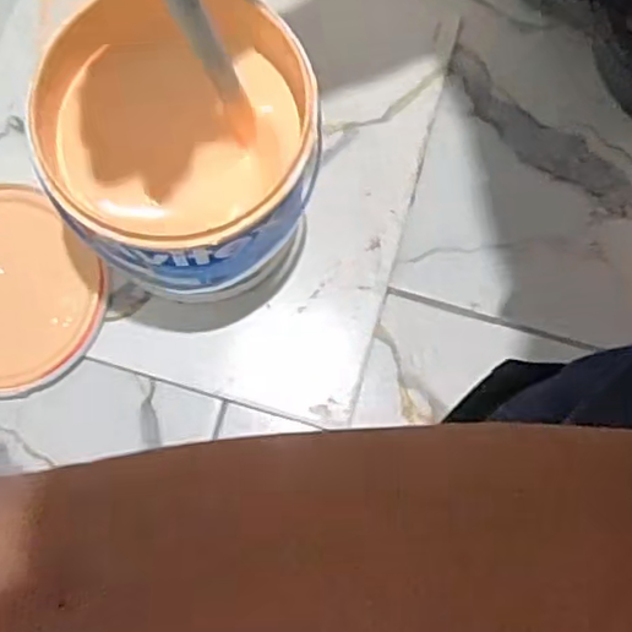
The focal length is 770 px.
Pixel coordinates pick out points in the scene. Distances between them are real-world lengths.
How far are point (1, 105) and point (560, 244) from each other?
511 millimetres

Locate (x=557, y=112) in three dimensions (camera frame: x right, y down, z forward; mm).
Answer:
(225, -190, 725)

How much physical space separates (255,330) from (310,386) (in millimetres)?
66

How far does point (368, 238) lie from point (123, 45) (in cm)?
26.0

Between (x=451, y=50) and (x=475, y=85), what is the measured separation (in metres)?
0.038

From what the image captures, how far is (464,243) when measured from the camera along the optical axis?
0.685m

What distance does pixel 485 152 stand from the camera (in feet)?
2.321

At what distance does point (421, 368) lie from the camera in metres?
0.658

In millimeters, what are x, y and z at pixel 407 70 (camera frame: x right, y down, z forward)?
(83, -223, 701)

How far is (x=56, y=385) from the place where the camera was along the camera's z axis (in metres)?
0.631

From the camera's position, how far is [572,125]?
2.351 feet

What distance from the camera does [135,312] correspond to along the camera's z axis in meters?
0.640

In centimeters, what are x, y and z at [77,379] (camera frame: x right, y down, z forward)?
(-19.8, 5.2, 63.4)

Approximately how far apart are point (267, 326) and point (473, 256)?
19.2cm

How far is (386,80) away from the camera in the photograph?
2.289 feet

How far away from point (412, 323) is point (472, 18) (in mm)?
290

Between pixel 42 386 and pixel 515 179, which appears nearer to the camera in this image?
pixel 42 386

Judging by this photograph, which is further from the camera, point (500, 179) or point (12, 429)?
point (500, 179)

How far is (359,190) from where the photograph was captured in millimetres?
678

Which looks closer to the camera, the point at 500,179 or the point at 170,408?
the point at 170,408

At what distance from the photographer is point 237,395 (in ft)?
2.090
